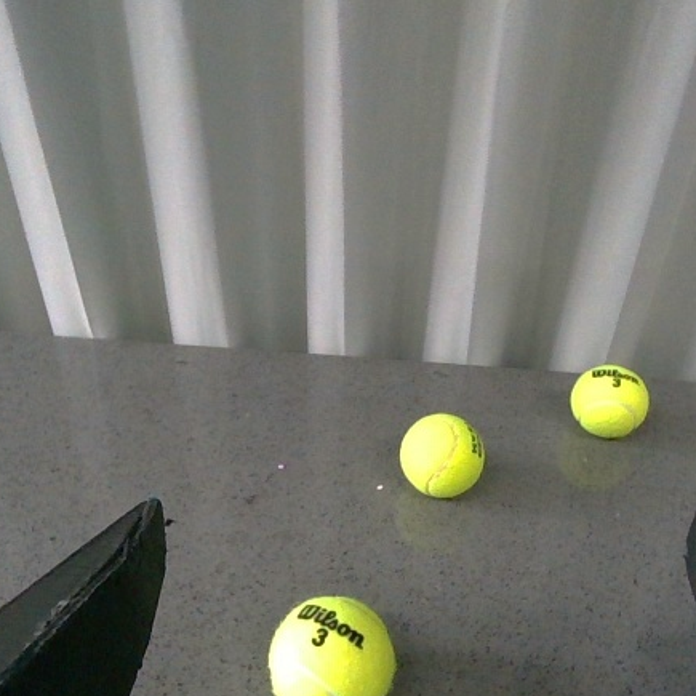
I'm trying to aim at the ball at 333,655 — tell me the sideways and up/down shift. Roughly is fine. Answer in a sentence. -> Shift it 2 centimeters left and 21 centimeters down.
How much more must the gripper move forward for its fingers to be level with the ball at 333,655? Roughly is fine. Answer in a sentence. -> The ball at 333,655 is 14 centimeters ahead.
